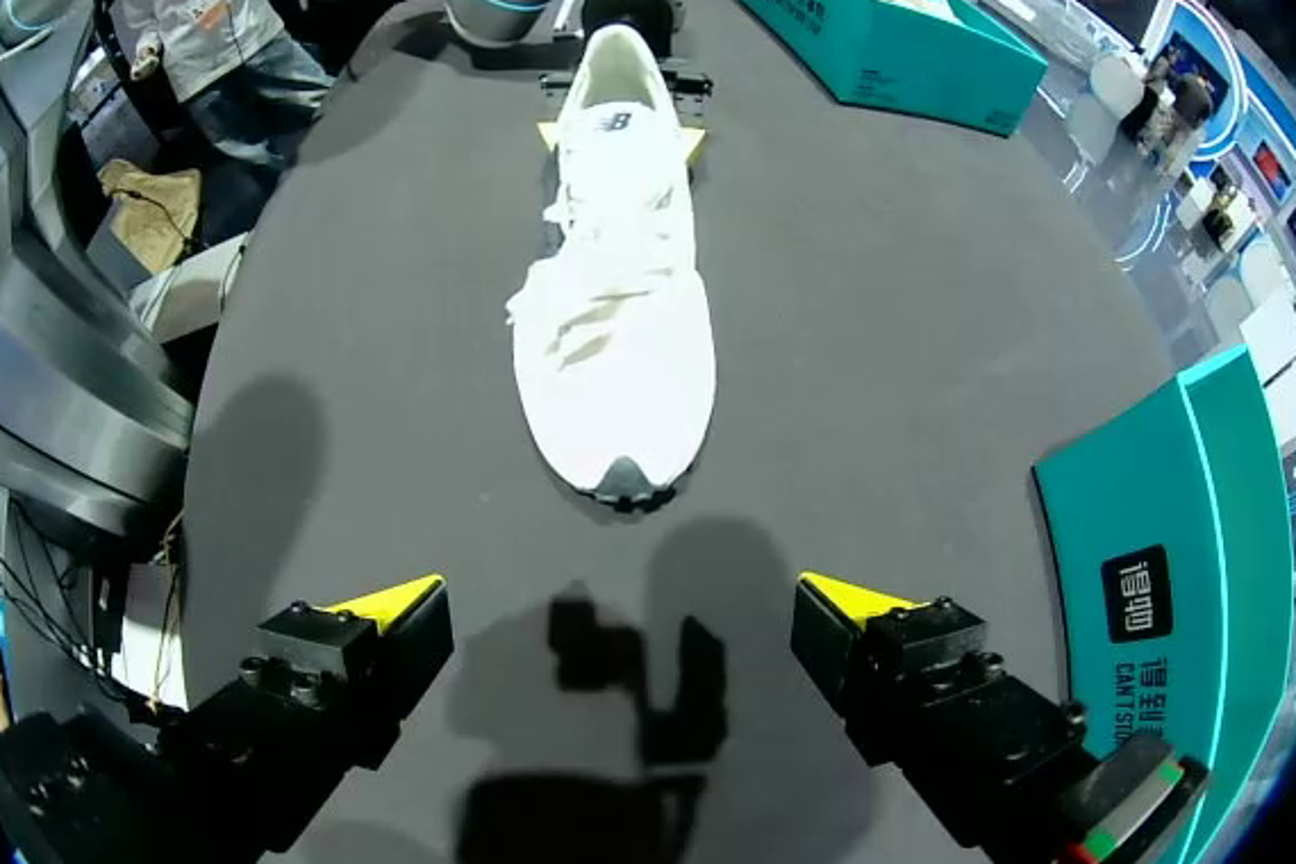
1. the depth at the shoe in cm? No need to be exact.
21 cm
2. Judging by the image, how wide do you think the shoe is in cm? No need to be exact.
8 cm
